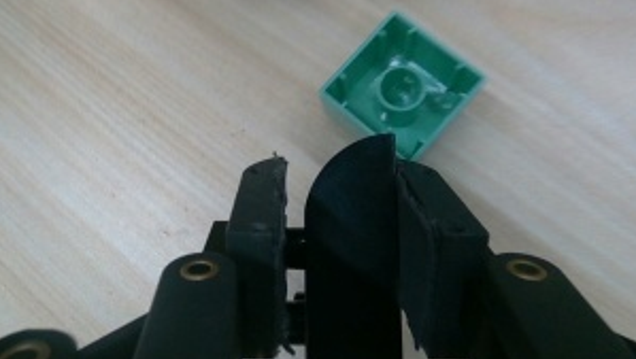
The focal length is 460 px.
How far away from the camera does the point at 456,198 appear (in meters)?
0.086

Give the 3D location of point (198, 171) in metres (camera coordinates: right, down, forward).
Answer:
(-0.039, -0.003, 0.148)

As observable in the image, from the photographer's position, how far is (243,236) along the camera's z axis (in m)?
0.076

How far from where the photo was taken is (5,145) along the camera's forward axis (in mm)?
156

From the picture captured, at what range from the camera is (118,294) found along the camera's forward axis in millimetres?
144

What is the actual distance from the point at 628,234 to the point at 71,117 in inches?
7.01

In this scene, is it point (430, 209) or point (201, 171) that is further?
point (201, 171)

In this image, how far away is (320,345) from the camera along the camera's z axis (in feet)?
0.295

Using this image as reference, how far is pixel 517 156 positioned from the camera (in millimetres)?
140

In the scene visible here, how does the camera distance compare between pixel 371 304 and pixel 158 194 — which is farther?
pixel 158 194

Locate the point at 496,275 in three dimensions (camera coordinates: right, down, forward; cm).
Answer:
(2.7, 1.4, 7.1)

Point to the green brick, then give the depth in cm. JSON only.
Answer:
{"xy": [400, 86], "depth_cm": 13.3}

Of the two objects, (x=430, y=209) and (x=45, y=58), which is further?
(x=45, y=58)

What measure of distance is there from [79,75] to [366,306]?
13.0cm

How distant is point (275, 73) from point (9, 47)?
0.100m

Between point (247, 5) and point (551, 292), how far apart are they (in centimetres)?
13.0

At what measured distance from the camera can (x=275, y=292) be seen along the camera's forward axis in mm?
77

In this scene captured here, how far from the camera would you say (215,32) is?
155mm
